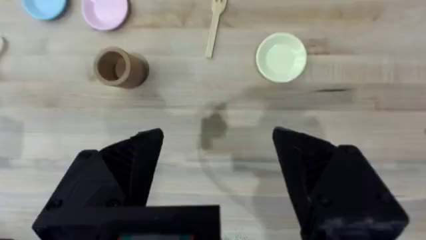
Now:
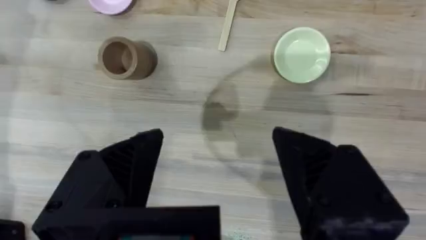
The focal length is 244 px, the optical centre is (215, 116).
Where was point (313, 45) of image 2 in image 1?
[291, 48]
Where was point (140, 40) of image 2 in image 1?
[132, 52]
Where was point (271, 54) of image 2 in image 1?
[254, 58]
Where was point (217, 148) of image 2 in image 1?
[210, 149]
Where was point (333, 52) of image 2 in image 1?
[309, 54]
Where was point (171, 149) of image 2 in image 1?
[166, 152]
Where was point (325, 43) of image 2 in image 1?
[301, 46]
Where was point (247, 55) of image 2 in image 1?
[232, 60]
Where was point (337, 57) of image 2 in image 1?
[313, 57]
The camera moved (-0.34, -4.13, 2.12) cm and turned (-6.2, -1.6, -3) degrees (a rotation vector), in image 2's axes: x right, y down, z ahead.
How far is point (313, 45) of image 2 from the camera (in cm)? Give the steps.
In image 1: (291, 48)
Lens distortion: small
Without the rotation = (291, 48) rotated by (6.2, 1.6, 3) degrees = (306, 22)
Disparity in y = 22 − 45 = -23 px
Pixels from centre = 22 − 116 = -94 px
Depth = (focal length × move down − pixels from centre × move ahead) / disparity = (244 × (-4.13) − (-94) × 2.12) / (-23) = (-1007.72 − (-199.28)) / (-23) = -808.44 / (-23) = 35.1 cm
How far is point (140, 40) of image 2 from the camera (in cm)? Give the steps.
In image 1: (132, 52)
Lens distortion: small
Without the rotation = (132, 52) rotated by (6.2, 1.6, 3) degrees = (141, 19)
Disparity in y = 19 − 40 = -21 px
Pixels from centre = 19 − 116 = -97 px
Depth = (focal length × move down − pixels from centre × move ahead) / disparity = (244 × (-4.13) − (-97) × 2.12) / (-21) = (-1007.72 − (-205.64)) / (-21) = -802.08 / (-21) = 38.2 cm
